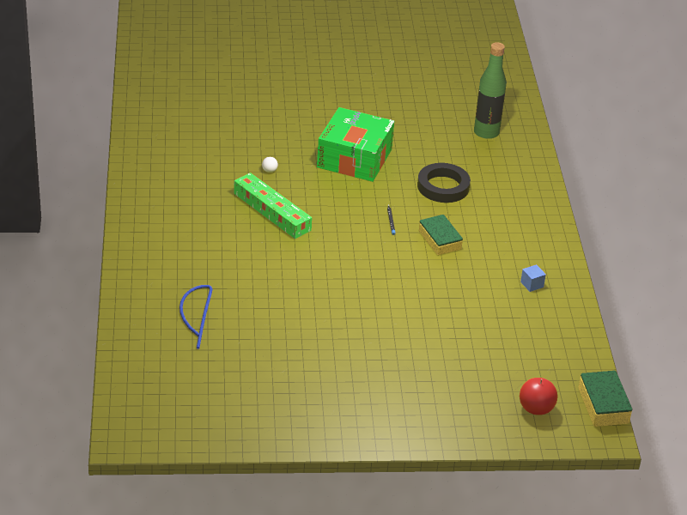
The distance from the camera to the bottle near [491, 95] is 12.6 ft.
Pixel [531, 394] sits 10.5 ft from the camera.
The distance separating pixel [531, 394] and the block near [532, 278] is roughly 1.2 ft.
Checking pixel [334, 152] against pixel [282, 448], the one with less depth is pixel [282, 448].
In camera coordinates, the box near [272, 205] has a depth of 11.9 ft.
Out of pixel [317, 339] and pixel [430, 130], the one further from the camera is pixel [430, 130].
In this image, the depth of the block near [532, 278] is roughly 11.4 ft.
